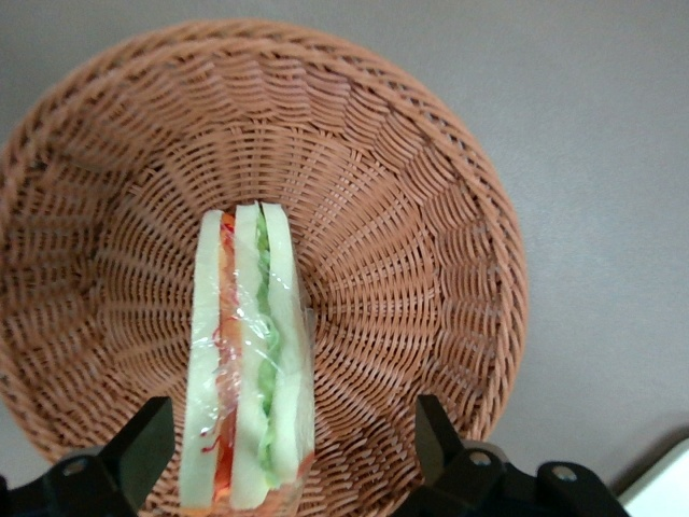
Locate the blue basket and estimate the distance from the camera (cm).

No blue basket in this image

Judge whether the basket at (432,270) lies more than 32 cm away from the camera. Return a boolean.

False

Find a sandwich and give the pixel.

(248,366)

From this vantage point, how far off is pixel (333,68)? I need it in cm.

19.5

